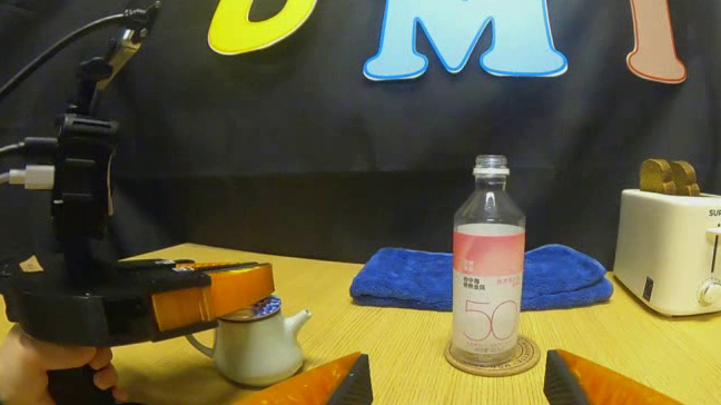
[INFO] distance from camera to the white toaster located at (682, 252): 25.6 centimetres.
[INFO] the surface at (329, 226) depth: 67.0 centimetres.
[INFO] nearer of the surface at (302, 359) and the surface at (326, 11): The surface at (302, 359).
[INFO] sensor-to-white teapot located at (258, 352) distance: 24.3 centimetres.
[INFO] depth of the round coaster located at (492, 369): 25.3 centimetres.
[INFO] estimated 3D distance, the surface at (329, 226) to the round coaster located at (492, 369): 46.1 centimetres.
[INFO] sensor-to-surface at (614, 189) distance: 48.2 centimetres.
